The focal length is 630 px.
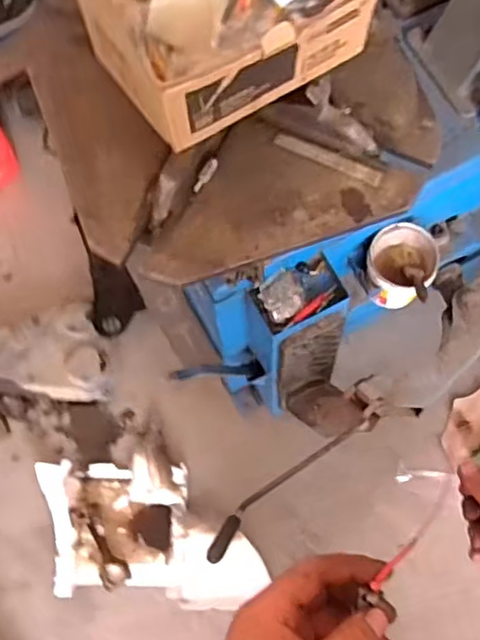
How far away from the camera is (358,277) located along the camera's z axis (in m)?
1.201

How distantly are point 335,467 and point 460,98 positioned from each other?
77.2 cm

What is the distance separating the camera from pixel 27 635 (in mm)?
1315

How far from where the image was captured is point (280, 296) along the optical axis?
1.080 metres

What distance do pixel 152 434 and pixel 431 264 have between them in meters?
0.746

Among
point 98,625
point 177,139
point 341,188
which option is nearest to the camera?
point 177,139

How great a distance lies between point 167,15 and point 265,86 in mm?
134

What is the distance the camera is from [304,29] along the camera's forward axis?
773 millimetres

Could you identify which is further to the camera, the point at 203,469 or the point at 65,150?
the point at 203,469

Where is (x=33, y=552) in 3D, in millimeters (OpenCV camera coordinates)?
(-466, 525, 1383)

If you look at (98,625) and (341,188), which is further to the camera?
(98,625)

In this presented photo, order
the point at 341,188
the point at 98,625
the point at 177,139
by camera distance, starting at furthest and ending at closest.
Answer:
1. the point at 98,625
2. the point at 341,188
3. the point at 177,139

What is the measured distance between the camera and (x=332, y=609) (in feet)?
1.169

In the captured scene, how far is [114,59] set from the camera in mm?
834

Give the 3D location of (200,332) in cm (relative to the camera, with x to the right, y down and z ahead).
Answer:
(-8.3, 3.7, 139.5)

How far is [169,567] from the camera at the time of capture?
4.496 feet

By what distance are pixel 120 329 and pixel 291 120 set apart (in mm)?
798

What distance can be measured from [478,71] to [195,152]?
56.5 cm

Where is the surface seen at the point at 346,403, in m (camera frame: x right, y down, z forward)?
(0.206, 0.165, 1.202)

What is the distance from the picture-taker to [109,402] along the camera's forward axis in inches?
60.24

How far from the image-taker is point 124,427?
151.1cm

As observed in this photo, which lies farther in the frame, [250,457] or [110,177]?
[250,457]

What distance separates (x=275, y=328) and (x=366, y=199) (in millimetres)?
273
